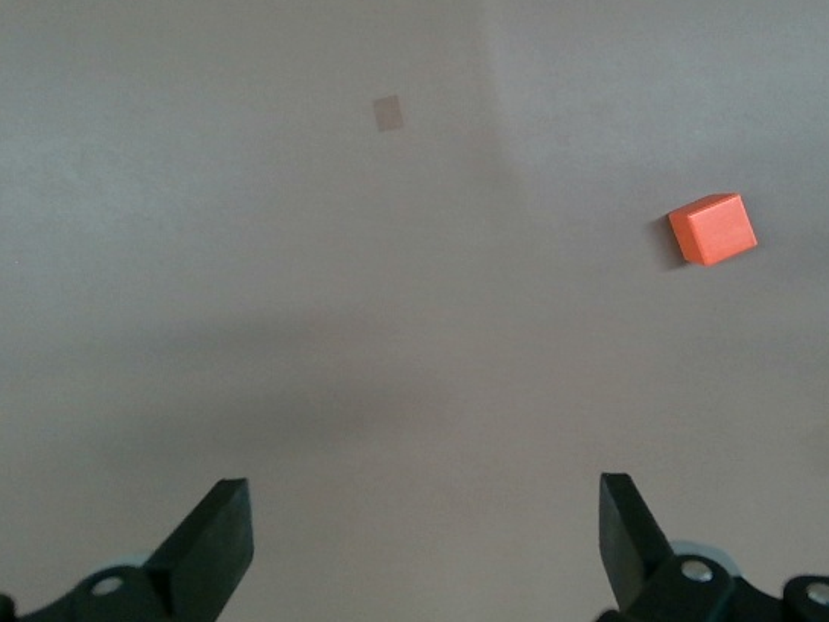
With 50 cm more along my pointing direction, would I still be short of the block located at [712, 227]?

no

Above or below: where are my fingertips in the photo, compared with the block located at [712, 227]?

below

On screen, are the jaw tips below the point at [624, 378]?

yes

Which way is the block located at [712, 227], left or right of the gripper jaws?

right

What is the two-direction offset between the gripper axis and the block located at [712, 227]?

22.2 cm right, then 6.3 cm up

